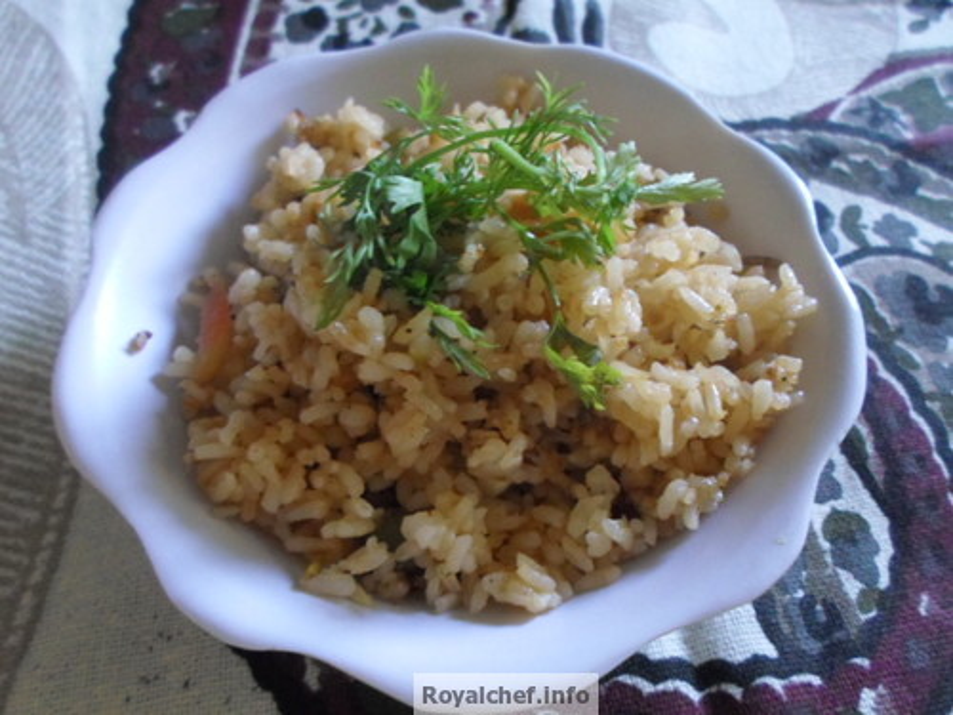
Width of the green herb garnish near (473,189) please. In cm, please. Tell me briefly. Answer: Measured across, the green herb garnish near (473,189) comes to 7.2cm.
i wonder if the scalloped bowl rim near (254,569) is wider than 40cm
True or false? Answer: False.
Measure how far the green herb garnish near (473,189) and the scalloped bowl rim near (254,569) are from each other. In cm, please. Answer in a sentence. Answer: The distance of the green herb garnish near (473,189) from the scalloped bowl rim near (254,569) is about 8.0cm.
